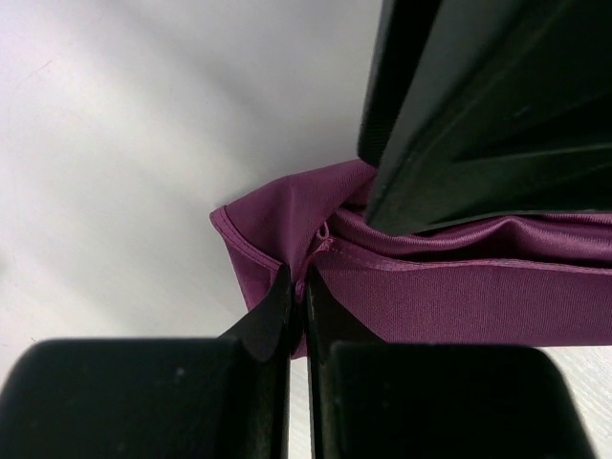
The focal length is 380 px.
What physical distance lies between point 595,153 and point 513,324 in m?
0.105

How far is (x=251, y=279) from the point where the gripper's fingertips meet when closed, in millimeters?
22

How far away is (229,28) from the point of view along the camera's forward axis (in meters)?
0.140

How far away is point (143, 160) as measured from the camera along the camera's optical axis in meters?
0.157

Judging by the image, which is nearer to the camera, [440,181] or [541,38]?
[541,38]

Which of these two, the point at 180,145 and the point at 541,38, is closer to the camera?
the point at 541,38

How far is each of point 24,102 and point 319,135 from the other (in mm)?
127

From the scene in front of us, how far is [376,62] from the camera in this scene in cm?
7.9

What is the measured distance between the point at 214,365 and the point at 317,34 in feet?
0.440

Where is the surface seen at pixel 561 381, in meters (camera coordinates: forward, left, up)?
(0.032, -0.022, -0.013)

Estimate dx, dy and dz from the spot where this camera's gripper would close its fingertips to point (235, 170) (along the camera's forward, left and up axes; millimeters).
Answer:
(4, 26, 43)

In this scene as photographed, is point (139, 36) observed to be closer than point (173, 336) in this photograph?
Yes

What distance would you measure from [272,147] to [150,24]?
0.066 m

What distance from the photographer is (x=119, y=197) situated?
16.3 cm

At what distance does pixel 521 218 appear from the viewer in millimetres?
130

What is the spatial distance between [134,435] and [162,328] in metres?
0.160

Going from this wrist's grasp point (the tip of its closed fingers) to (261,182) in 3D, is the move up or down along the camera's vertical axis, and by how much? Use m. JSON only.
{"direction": "up", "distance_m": 0.038}

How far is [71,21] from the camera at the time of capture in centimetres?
14.7

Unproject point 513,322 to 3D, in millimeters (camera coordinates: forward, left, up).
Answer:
(147, -81, -36)

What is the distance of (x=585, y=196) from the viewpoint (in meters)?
0.068

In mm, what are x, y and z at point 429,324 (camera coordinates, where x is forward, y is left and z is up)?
(150, -49, -37)

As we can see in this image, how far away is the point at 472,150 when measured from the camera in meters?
0.060

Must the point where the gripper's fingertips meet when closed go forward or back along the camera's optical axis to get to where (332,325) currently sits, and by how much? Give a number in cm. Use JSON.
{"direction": "back", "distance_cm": 5.9}

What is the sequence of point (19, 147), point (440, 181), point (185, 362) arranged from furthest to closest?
point (19, 147) > point (440, 181) > point (185, 362)

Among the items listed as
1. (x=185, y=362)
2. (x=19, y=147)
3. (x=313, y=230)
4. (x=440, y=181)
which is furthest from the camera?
(x=19, y=147)

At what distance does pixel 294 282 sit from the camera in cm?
13.2
